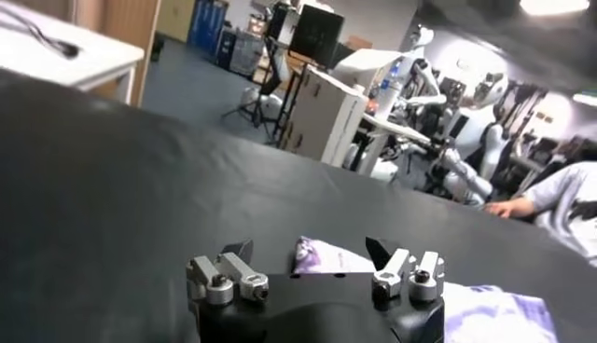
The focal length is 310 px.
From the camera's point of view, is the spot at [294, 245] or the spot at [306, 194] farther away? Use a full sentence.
Of the spot at [306, 194] and the spot at [294, 245], the one farther from the camera is the spot at [306, 194].
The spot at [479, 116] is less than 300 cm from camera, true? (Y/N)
Y
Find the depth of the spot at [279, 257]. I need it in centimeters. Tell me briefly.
The depth of the spot at [279, 257] is 30.1 cm.
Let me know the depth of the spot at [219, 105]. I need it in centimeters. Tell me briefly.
The depth of the spot at [219, 105] is 348.2 cm.
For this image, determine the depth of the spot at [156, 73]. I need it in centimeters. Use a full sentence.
The camera sees the spot at [156, 73] at a depth of 353.6 cm.
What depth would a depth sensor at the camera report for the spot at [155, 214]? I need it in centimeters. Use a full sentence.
From where the picture was taken, the spot at [155, 214] is about 27.8 cm away.
